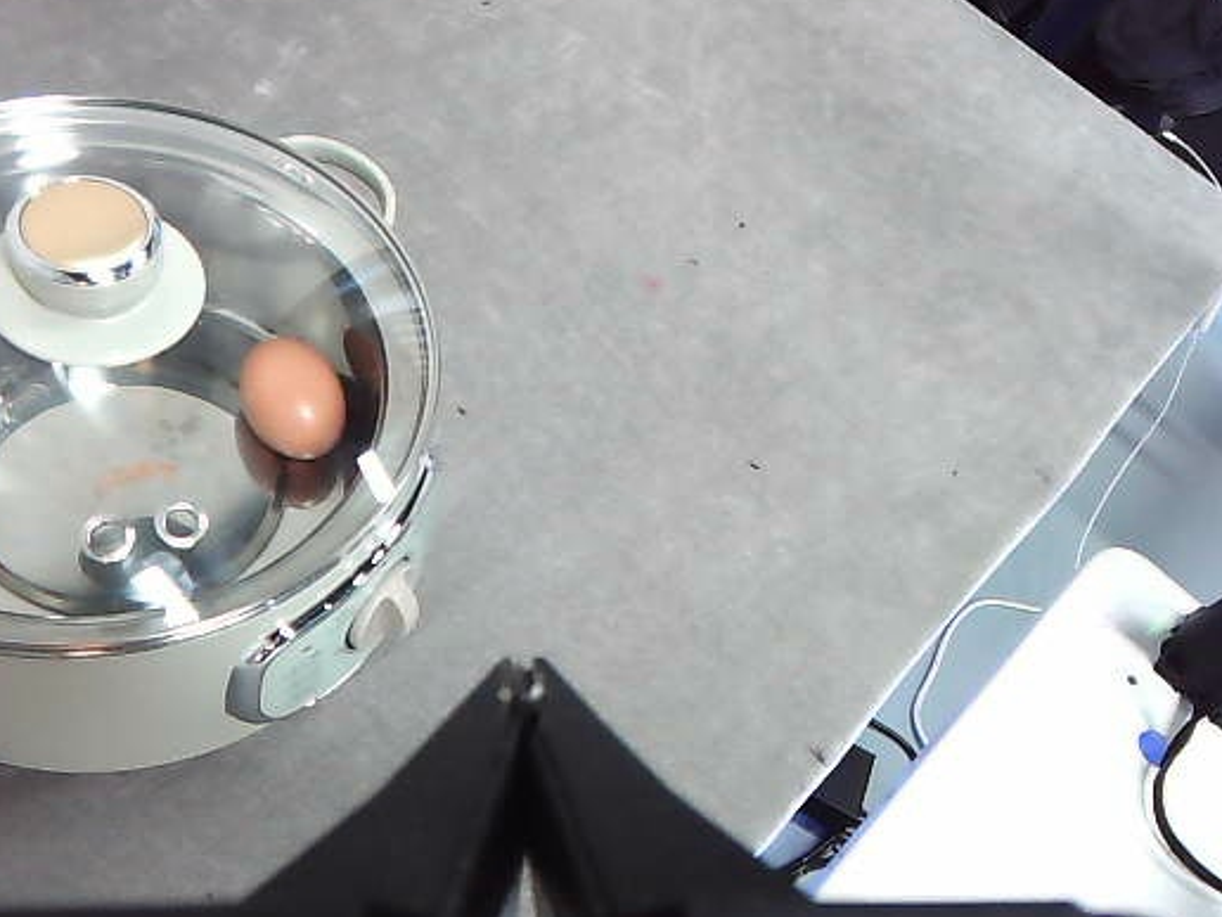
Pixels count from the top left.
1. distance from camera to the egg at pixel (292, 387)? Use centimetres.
around 45.9 cm
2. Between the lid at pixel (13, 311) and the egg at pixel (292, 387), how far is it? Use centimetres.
around 13.1 cm
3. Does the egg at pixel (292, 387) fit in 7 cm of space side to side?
yes
